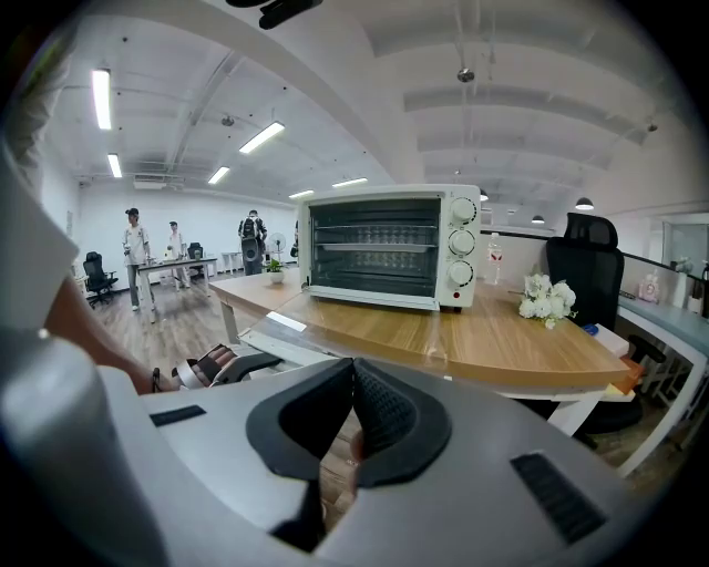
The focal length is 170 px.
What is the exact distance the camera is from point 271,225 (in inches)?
230.83

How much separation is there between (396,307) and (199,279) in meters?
5.765

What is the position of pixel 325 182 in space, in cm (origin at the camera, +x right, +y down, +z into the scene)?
(-107.1, -334.1, 526.1)

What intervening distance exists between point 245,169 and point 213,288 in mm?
5419

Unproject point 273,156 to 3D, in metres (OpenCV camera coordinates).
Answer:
(-2.202, -3.243, 3.589)

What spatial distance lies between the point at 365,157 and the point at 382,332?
5.042 m

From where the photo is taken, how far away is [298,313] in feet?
1.107

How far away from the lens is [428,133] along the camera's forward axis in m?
2.811

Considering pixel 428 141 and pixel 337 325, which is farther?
pixel 428 141

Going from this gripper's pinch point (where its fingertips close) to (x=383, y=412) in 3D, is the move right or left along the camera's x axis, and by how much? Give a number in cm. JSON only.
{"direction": "right", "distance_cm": 2.1}

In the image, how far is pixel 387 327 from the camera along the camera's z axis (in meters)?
0.289

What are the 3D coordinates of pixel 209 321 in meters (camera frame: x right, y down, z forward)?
(-2.007, 0.589, 1.831)

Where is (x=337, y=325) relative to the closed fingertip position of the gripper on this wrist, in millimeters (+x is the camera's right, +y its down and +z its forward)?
(-27, 31, 189)

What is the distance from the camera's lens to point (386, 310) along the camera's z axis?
368 mm

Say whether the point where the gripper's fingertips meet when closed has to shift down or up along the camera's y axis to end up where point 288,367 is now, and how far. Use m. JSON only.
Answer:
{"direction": "down", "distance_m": 0.083}

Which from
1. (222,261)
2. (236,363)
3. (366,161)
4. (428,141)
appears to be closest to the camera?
(236,363)

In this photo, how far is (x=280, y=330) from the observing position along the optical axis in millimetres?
278

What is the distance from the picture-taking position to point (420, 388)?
70 millimetres

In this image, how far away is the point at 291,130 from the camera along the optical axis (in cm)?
274.0

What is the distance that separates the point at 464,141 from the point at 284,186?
5.714m

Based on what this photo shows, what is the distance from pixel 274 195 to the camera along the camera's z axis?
18.342 ft

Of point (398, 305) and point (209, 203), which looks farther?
point (209, 203)

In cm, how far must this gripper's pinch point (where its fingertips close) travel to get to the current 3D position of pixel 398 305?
26.4

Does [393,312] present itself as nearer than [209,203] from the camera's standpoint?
Yes

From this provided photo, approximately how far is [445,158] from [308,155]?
11.902 feet

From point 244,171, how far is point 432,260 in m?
5.973

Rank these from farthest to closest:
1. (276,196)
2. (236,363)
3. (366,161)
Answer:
(276,196) > (366,161) > (236,363)
